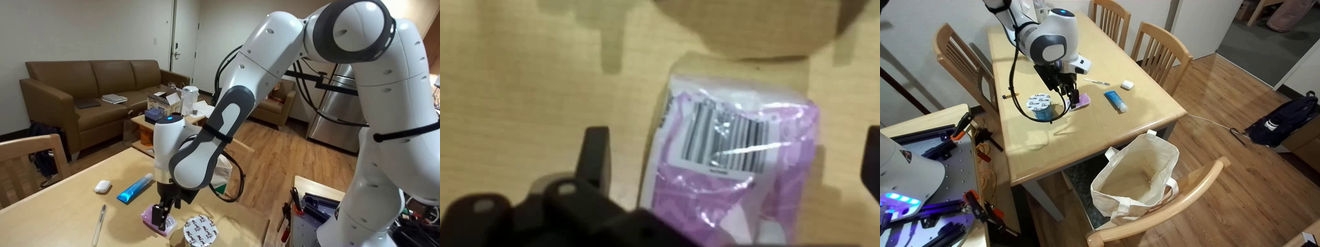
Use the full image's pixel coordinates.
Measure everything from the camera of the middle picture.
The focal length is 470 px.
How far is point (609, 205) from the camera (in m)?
0.109
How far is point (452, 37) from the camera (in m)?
0.187
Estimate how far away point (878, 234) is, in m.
0.219
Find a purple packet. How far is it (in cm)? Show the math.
Position in the image: (731, 174)
Edges: (652, 143), (804, 184)
Size in pixels = √((804 − 652)² + (184 − 143)²) = 157 px
Physical size ≈ 6.1 cm
Depth = focal length × physical size / size in pixels = 470 × 6.1 / 157 = 18.3 cm
